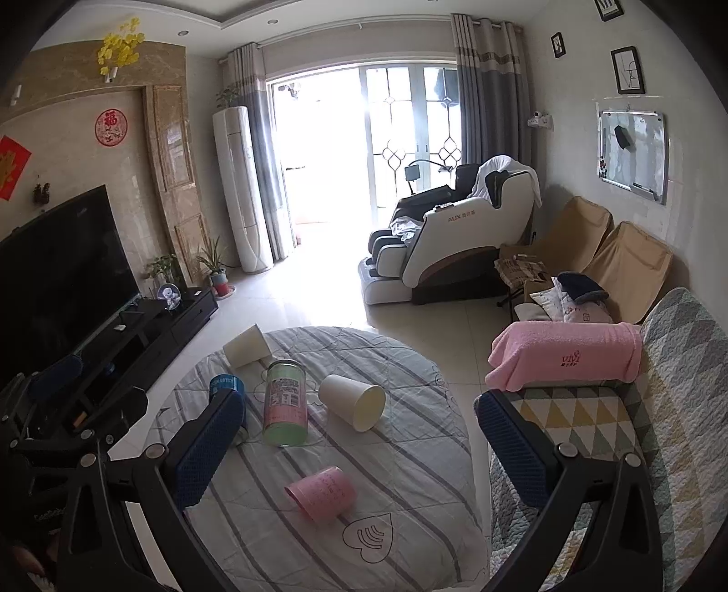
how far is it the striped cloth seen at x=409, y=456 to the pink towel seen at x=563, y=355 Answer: approx. 69.4 cm
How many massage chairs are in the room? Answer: Just one
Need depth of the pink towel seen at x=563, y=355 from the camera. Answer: approx. 71.9 cm
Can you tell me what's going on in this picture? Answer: A gripper reaches toward a round, cloth-covered table with cups and cans on it, in a bright living room with a sofa, a TV and a massage chair.
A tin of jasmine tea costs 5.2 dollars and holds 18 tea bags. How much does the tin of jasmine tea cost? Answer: The tin of jasmine tea costs 5.2 dollars.
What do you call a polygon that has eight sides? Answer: A polygon with eight sides is called an octagon.
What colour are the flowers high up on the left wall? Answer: Yellow
